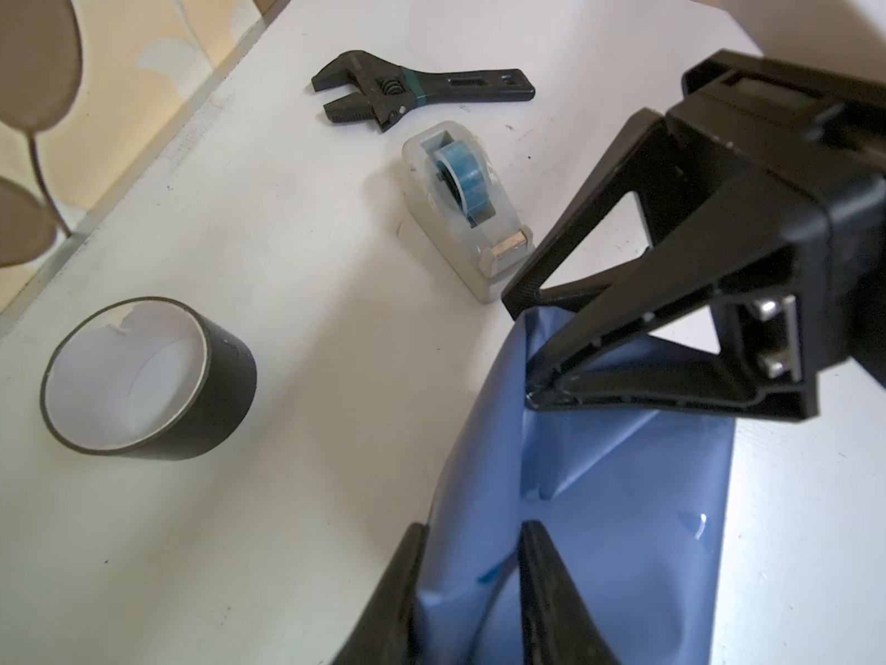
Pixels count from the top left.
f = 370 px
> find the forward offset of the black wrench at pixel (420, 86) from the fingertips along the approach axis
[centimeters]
About 32.5 cm.
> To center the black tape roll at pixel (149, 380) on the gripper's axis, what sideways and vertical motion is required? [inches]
8.5 in left; 1.9 in down.
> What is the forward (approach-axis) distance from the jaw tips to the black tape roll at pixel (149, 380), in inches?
About 5.8 in.
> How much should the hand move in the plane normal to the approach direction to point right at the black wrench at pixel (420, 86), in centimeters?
4.8 cm left; 12.3 cm up.
